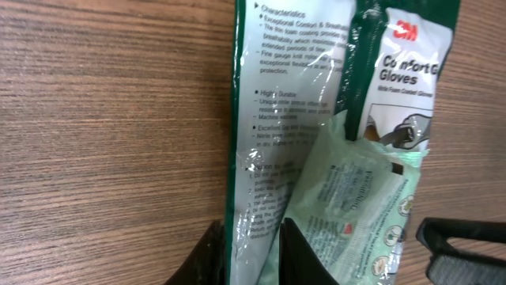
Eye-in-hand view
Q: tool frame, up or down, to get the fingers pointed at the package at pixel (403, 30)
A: up
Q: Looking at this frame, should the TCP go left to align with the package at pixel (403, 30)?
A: No
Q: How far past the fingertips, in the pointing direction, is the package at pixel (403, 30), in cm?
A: 6.7
